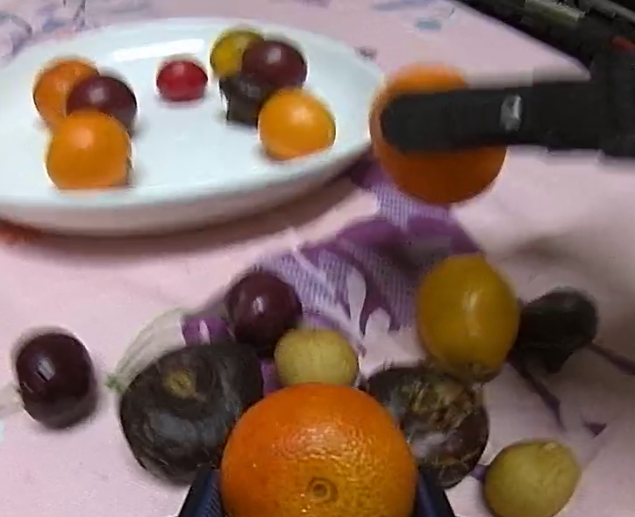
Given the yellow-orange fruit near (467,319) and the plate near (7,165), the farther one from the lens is the plate.
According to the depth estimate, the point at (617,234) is 258 millimeters from the camera.
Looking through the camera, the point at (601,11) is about 1254 millimeters away.
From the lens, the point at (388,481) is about 104 millimeters away.
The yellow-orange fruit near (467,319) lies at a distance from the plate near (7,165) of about 239 millimeters.
